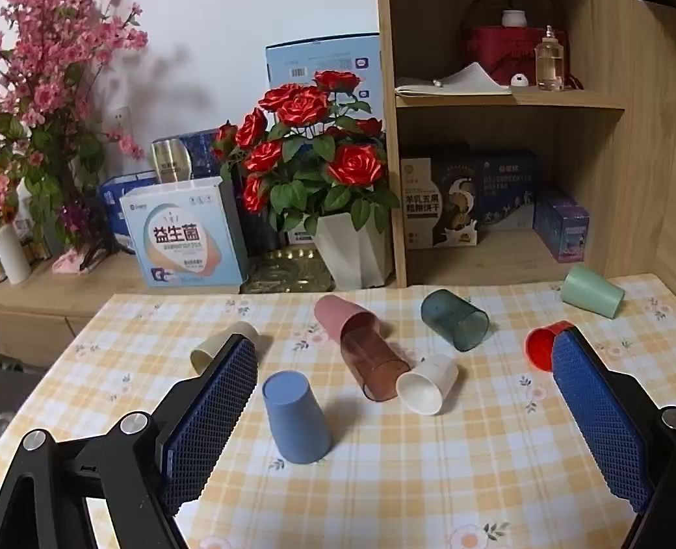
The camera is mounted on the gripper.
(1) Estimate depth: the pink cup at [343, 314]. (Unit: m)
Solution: 0.595 metres
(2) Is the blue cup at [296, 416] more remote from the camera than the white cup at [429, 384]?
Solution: no
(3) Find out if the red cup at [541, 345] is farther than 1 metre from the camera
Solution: no
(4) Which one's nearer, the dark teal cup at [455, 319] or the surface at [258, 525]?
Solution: the surface at [258, 525]
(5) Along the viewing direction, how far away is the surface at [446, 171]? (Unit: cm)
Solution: 83.1 centimetres
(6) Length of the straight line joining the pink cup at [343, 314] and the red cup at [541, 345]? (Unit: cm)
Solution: 29.6 centimetres
